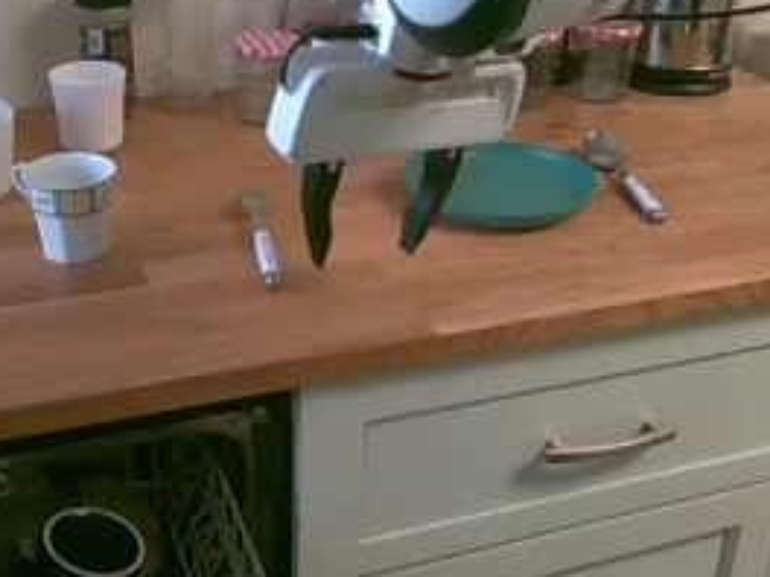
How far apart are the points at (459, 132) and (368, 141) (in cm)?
8.0
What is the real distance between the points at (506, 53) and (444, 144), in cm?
8.2
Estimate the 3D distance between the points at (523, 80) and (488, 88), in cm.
2.6
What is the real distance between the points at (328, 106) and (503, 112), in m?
0.16
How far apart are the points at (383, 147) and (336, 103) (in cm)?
5.8
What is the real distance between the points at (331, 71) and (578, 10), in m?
0.17
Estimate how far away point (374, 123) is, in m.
0.82
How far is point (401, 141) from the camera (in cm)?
83.7
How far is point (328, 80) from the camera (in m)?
0.78
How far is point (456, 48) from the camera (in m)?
0.65
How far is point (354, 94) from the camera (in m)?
0.80
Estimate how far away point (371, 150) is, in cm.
82.9
